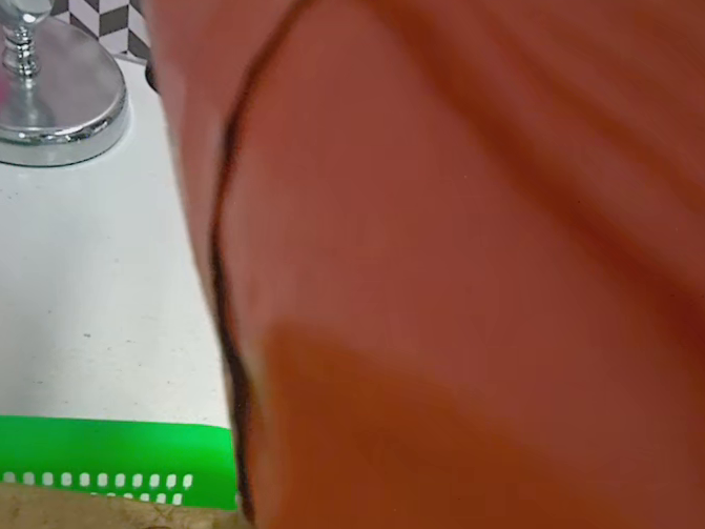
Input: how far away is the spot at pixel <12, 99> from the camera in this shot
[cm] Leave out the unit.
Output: 48.8
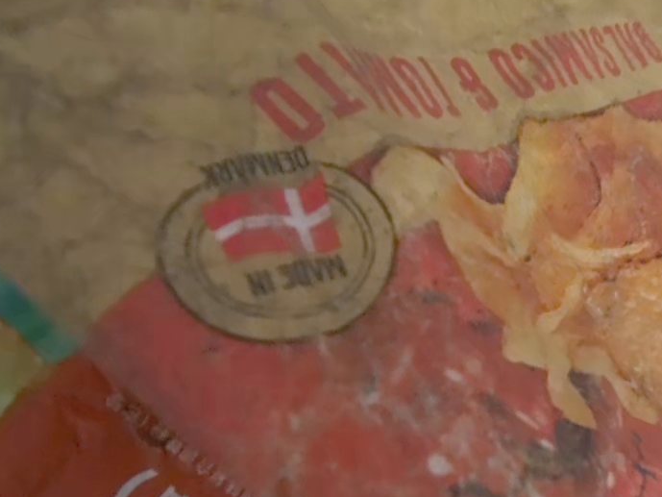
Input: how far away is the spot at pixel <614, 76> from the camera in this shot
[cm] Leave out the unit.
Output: 18.2
